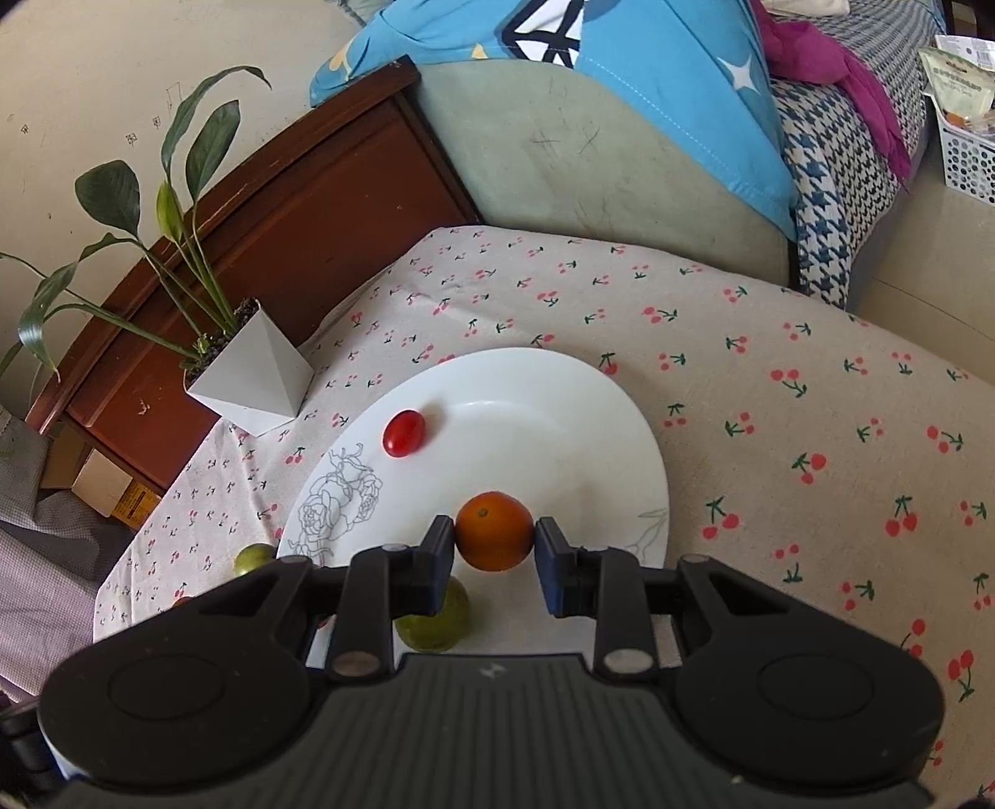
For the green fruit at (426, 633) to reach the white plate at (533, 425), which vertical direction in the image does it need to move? up
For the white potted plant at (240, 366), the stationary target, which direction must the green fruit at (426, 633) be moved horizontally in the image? left
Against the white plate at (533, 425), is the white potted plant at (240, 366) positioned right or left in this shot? left
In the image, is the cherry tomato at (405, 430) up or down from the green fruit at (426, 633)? up
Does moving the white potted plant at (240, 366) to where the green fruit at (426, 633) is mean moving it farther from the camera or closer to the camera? closer
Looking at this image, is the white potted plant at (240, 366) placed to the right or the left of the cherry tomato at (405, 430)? left
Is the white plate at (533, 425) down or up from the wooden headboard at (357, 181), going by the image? down
